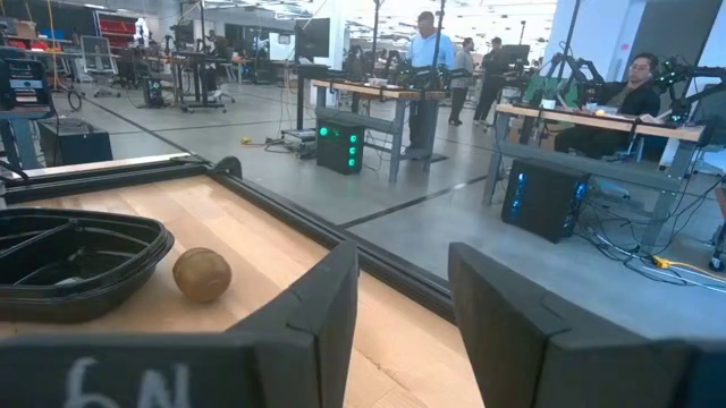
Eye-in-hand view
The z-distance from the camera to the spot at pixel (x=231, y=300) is 0.391 metres.
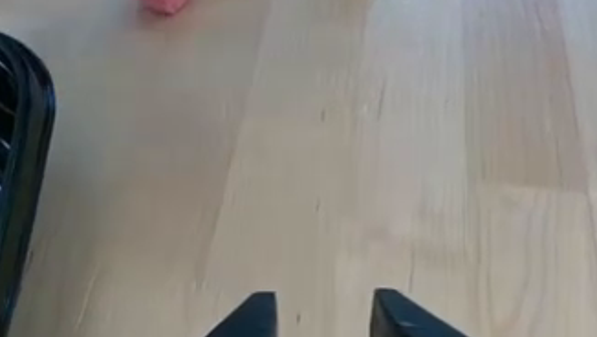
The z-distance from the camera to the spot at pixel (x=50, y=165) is 0.243 metres.
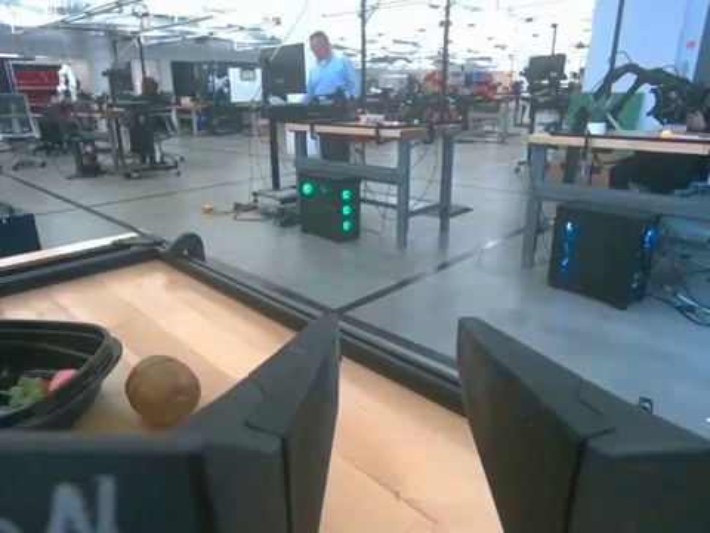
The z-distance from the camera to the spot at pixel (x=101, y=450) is 0.034 metres.
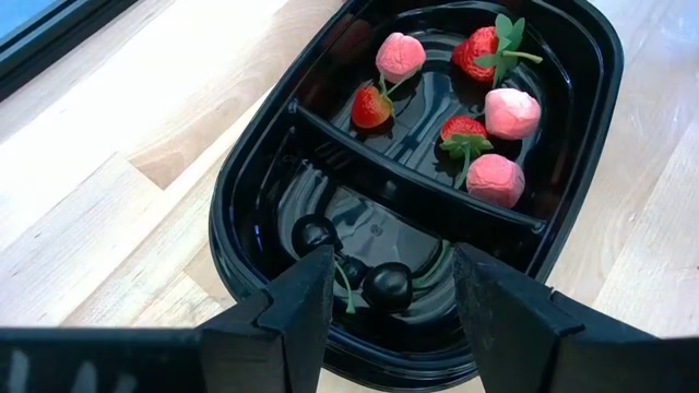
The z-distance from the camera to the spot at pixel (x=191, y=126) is 0.239 metres.
